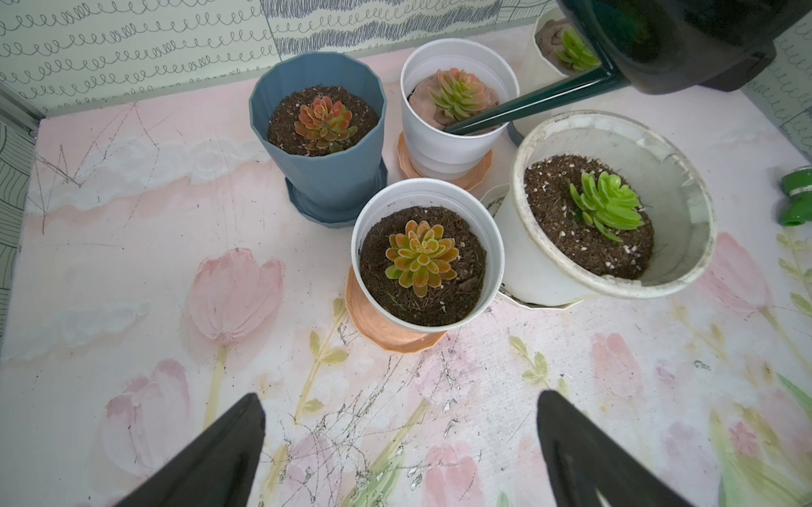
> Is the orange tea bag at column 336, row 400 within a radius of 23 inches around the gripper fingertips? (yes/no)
Not in frame
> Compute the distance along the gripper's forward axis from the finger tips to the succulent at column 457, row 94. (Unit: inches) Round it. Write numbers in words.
Eleven inches
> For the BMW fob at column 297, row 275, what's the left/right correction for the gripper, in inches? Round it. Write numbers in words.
Not in view
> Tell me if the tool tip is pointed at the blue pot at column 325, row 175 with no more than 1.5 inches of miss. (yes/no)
No
